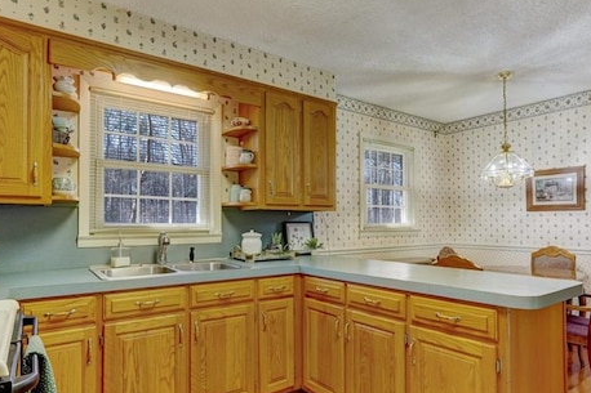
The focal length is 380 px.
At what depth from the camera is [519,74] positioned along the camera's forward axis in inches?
134

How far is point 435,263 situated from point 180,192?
2349mm

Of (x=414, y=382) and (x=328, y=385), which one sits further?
(x=328, y=385)

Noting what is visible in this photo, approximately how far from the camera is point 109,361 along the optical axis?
201 centimetres

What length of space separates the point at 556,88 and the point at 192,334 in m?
3.95

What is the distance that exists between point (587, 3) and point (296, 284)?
8.28ft

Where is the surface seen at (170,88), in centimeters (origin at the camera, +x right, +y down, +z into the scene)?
(-90, -78, 290)

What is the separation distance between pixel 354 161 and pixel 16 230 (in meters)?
2.93

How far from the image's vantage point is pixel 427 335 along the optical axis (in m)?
1.81

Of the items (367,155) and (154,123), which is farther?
(367,155)

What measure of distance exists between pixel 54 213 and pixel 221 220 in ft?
3.62

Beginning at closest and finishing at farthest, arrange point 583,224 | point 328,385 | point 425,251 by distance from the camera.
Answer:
1. point 328,385
2. point 583,224
3. point 425,251

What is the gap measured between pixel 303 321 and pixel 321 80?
205 centimetres

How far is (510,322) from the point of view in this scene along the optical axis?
151 cm

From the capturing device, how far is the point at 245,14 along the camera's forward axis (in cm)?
258

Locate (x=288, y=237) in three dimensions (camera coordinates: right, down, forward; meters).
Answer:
(-0.06, 0.37, 3.35)

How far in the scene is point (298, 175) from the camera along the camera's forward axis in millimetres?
3145

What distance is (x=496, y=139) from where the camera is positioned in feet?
14.9

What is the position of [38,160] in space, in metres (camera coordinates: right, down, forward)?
(-1.39, -0.19, 2.16)

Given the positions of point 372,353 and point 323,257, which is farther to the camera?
point 323,257

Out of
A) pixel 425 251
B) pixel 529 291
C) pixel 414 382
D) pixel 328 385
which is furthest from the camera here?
pixel 425 251

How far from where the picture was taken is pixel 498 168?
135 inches

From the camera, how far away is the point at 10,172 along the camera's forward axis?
82.2 inches
